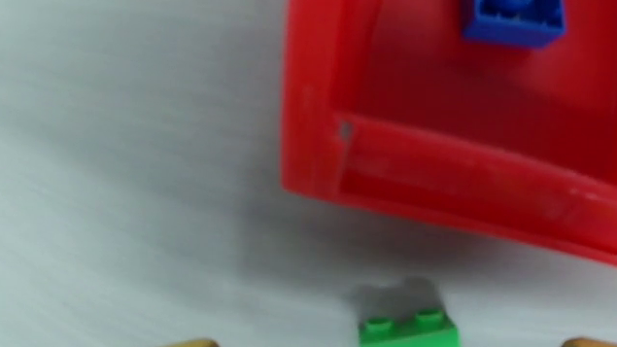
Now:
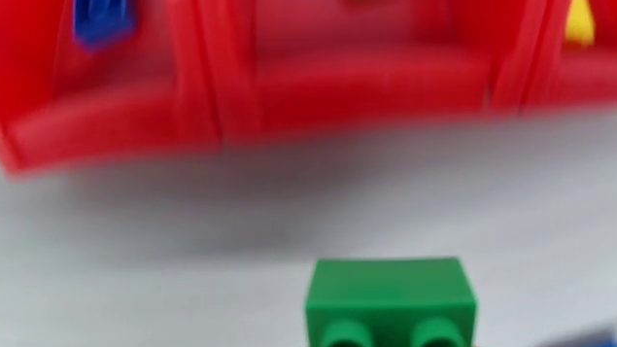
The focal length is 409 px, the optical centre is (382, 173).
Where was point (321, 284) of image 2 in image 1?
moved
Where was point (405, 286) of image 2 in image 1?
moved
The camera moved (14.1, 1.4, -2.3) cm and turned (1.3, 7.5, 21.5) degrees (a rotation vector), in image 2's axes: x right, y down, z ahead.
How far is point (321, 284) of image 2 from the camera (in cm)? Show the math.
Same point in image 1: it moved, so can't triangulate
Depth ≈ 7.2 cm
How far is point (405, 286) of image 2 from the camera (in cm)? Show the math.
Same point in image 1: it moved, so can't triangulate
Depth ≈ 7.1 cm
